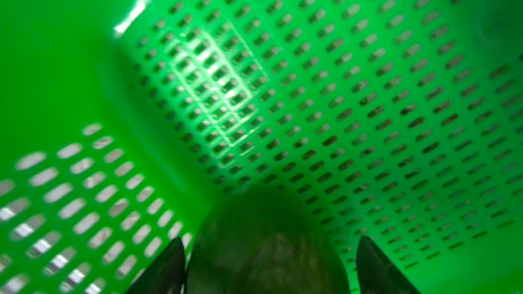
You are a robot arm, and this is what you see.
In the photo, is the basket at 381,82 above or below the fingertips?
The basket at 381,82 appears above the fingertips in the photo.
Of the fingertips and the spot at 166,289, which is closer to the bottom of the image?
The spot at 166,289 is nearer the bottom of the image than the fingertips.
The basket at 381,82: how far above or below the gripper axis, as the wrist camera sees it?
The basket at 381,82 is 4.7 cm up.
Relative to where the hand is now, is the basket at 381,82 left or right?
Should be right.
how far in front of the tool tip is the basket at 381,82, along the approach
4.8 cm.
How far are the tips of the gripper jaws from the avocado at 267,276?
approx 1.7 cm
